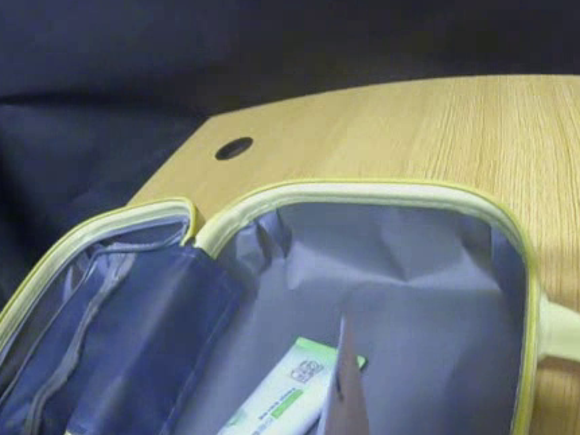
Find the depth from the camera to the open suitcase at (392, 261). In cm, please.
Approximately 28.9 centimetres.
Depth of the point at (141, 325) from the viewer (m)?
0.249 metres, roughly.
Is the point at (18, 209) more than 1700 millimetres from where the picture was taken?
nope
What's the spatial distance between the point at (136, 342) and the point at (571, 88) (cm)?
Best guess: 50.9 centimetres.
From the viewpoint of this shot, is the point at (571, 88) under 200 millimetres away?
nope
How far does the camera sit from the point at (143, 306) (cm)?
The camera is 26.4 centimetres from the point at (143, 306).
